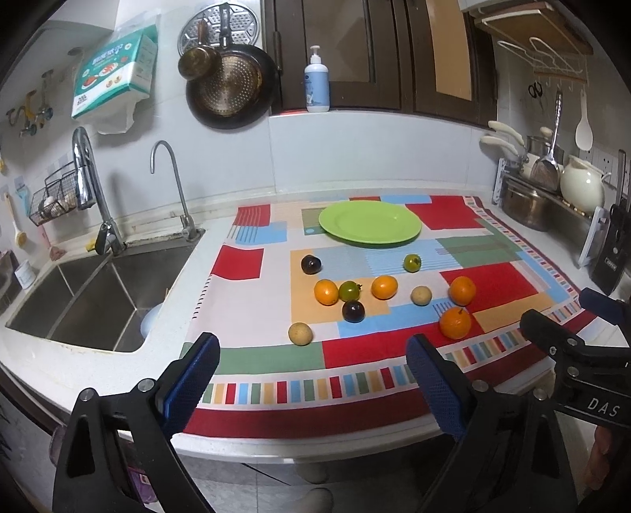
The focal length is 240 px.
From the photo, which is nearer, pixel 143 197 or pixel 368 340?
pixel 368 340

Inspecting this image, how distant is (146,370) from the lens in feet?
0.74

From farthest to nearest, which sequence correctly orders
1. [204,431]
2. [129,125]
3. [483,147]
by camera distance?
[483,147] → [129,125] → [204,431]

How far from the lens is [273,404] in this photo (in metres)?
0.20

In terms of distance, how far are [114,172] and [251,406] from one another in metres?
0.74

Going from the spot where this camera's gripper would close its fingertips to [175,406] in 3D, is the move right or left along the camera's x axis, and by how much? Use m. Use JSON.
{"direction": "left", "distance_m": 0.046}

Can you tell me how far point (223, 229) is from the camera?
1.795 feet

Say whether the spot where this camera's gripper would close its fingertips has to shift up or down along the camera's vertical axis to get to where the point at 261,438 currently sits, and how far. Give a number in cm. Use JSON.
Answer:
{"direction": "down", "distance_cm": 11.7}

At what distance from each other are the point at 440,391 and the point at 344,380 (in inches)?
6.59

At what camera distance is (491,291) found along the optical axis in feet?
1.01

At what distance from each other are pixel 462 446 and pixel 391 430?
16.9 cm

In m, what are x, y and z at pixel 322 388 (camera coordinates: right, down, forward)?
(0.010, 0.118, 0.218)

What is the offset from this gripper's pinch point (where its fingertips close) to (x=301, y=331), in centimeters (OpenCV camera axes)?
(-1.1, 3.4, 12.7)

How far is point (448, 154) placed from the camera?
1.866ft

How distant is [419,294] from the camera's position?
294 mm

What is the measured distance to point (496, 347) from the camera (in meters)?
0.22

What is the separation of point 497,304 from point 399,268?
17.3cm

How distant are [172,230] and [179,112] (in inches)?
12.73

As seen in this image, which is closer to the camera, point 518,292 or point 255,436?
point 255,436

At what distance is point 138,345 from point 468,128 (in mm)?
1108

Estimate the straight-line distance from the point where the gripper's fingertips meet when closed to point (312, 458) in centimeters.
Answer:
13.6

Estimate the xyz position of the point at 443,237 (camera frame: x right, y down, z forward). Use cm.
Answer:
(27.3, -6.3, 45.1)

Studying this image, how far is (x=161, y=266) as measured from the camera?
21.71 inches

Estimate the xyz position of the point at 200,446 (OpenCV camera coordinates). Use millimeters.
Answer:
(-103, 165, 161)

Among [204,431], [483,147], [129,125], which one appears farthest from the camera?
[483,147]

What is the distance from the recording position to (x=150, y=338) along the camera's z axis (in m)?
0.27

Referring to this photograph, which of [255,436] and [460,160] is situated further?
[460,160]
